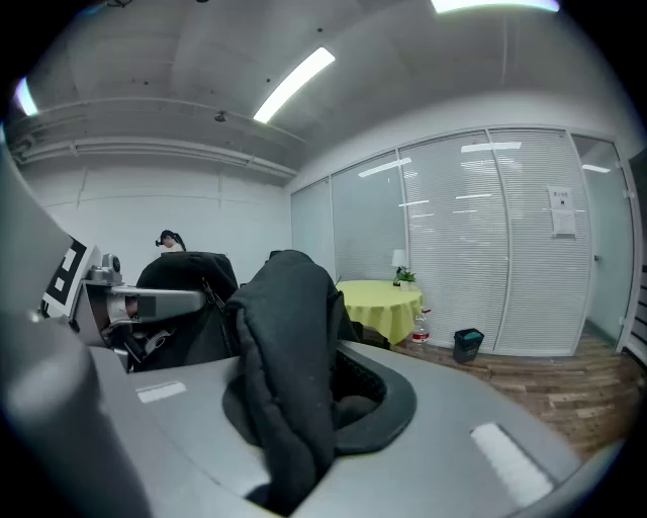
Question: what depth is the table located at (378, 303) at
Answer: Approximately 1057 mm.

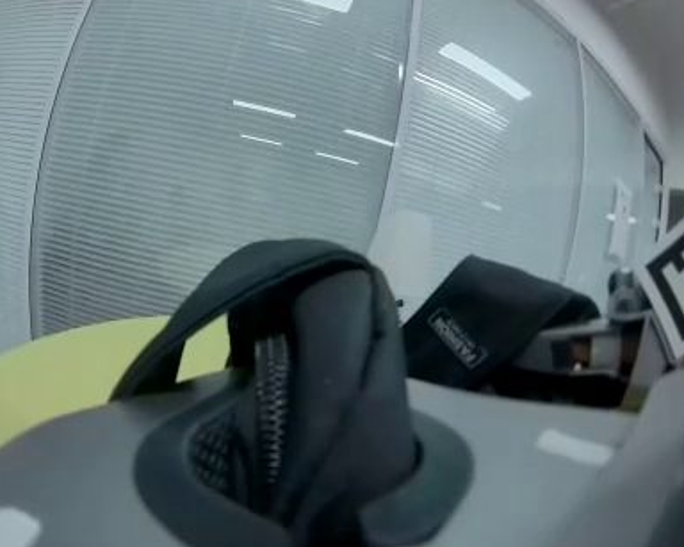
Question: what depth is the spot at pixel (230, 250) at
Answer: Approximately 712 mm.

